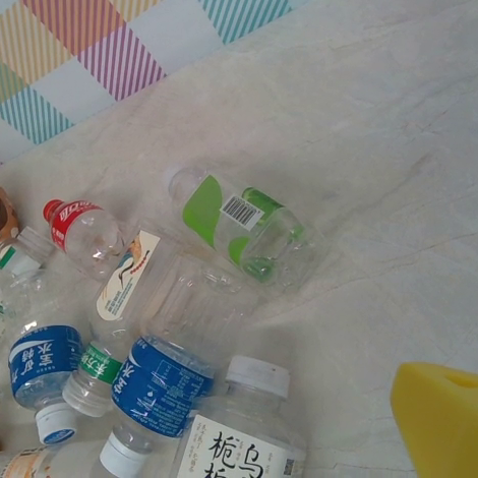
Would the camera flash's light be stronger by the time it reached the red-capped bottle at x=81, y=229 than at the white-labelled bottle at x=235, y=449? no
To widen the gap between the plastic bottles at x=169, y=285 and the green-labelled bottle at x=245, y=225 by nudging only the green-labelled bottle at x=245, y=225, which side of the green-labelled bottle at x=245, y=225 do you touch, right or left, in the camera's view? left
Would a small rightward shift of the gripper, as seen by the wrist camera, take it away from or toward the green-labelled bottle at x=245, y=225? toward
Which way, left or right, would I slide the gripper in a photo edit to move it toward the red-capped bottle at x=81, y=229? left
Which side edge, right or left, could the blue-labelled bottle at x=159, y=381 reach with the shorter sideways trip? left
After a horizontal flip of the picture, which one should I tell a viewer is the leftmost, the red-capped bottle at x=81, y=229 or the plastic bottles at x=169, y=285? the plastic bottles
